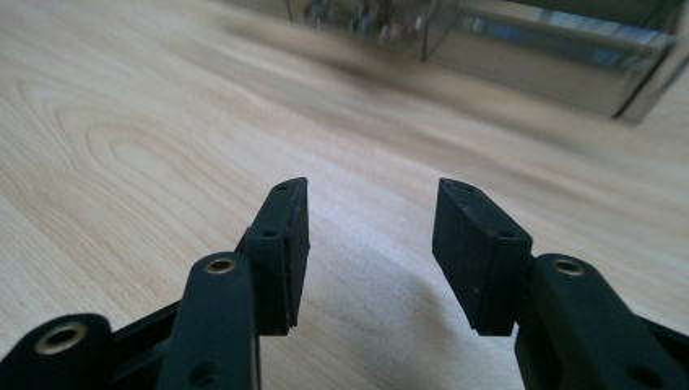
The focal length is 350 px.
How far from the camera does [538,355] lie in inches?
2.53

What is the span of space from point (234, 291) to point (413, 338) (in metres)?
0.067

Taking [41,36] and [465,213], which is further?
[41,36]

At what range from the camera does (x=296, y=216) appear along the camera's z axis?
0.083 metres

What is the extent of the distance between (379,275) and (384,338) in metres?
0.021

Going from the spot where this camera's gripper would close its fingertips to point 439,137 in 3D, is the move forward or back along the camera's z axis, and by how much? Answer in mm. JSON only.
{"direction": "forward", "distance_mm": 46}

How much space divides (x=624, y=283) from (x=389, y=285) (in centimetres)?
7.6

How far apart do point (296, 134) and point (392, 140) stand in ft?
0.146

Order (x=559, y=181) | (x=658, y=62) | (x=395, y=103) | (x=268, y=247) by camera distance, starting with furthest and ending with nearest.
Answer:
(x=395, y=103) → (x=559, y=181) → (x=658, y=62) → (x=268, y=247)

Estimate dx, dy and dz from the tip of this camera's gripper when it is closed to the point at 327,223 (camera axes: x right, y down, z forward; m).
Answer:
(-0.015, 0.004, 0.021)

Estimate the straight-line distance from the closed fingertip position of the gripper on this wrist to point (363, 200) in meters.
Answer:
0.028

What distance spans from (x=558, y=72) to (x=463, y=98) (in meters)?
0.057

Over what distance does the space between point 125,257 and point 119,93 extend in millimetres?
110

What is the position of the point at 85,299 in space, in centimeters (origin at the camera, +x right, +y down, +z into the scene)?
(-8.9, 3.6, 12.1)

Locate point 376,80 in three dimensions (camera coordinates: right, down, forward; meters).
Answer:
(0.017, -0.060, 0.187)

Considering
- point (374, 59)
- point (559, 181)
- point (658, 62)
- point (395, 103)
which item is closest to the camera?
point (658, 62)

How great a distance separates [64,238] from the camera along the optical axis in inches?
5.40

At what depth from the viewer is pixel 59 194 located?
15.1cm

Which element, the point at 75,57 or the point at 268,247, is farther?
the point at 75,57

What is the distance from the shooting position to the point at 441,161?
149 mm

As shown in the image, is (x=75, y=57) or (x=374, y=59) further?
(x=75, y=57)

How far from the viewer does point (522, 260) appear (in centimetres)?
7.1

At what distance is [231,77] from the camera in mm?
197

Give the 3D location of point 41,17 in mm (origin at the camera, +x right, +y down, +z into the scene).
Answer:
(-221, -130, 257)

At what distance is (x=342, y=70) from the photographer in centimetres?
19.4

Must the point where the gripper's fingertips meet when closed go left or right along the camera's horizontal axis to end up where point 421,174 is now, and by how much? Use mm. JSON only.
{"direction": "right", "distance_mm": 23}

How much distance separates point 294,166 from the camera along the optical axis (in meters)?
0.153
